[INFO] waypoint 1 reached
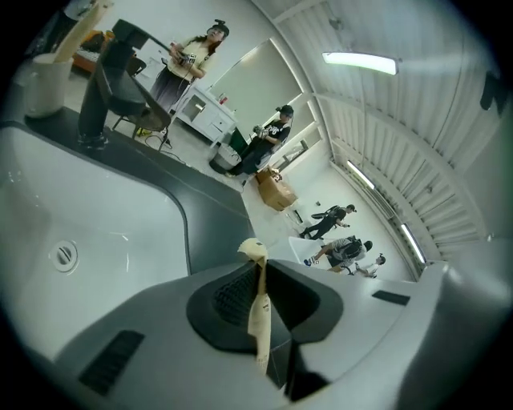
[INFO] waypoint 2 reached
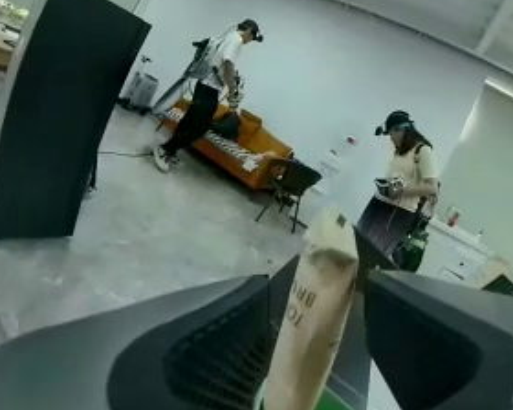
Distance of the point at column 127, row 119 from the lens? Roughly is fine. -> 3.3 metres.
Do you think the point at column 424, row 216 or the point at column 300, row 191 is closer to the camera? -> The point at column 424, row 216.
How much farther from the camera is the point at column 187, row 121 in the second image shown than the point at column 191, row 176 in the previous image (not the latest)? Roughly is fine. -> 2.3 metres.
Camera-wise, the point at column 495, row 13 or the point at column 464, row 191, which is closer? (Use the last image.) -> The point at column 495, row 13.
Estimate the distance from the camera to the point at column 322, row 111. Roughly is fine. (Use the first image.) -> 2.6 metres.
